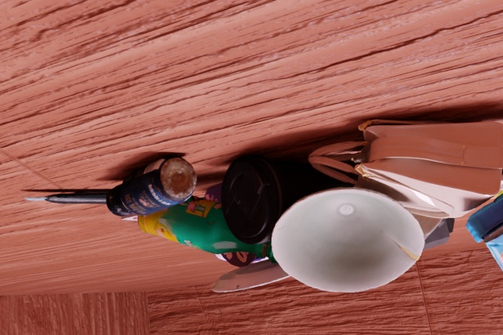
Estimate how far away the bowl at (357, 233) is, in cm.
87.9
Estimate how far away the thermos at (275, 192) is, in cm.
94.9
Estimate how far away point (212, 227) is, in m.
0.963
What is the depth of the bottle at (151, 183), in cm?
90.6
